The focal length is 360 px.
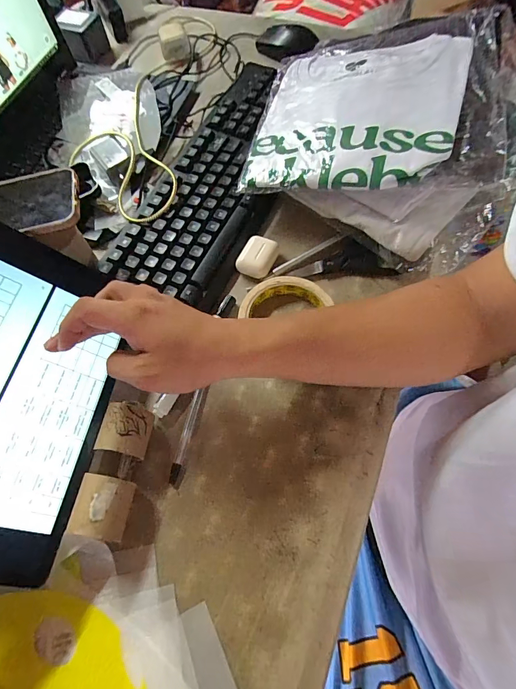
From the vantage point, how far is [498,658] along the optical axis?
35.8 cm

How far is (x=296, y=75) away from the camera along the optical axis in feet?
1.49

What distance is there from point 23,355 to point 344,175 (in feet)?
1.10

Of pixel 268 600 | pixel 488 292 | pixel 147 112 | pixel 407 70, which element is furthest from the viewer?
pixel 147 112

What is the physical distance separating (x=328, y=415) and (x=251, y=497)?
0.10m

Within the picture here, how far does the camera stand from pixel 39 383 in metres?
0.28

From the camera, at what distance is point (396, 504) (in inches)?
17.32

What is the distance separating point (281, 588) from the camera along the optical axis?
283mm

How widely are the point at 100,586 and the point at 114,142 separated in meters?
0.48

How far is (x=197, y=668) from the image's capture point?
26.1 centimetres

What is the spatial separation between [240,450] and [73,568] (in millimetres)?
163

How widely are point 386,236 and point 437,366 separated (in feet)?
0.48

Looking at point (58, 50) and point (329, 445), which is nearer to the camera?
point (329, 445)

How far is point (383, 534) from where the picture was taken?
443mm

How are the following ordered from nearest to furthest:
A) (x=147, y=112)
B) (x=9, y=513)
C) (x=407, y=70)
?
(x=9, y=513) < (x=407, y=70) < (x=147, y=112)

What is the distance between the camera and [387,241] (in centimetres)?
38.0

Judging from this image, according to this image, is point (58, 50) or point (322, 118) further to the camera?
point (58, 50)

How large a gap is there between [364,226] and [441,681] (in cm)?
48.2

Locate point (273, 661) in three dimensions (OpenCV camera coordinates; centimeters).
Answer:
(0.9, 22.0, 26.4)

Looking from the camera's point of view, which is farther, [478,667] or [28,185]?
[478,667]

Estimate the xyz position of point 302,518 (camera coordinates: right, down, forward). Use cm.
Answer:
(3.3, 13.9, 30.3)

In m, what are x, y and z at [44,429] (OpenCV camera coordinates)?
(-0.168, 0.065, 0.270)

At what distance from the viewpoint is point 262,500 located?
310mm
